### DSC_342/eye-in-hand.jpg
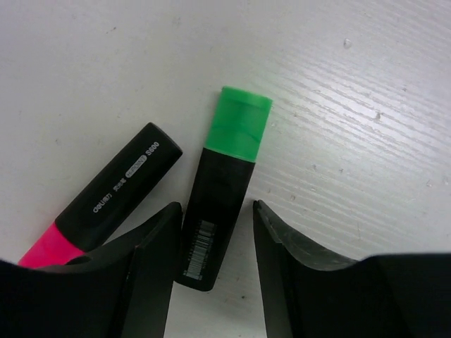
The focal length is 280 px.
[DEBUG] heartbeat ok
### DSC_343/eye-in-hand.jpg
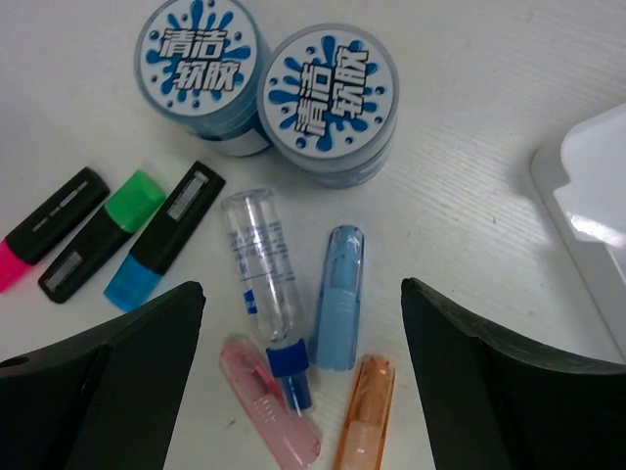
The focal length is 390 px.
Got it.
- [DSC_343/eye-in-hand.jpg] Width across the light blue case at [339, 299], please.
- About 1.0 in
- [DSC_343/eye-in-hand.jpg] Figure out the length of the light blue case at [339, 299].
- About 3.3 in
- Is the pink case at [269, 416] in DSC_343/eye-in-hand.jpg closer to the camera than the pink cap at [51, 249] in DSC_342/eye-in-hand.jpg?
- Nope
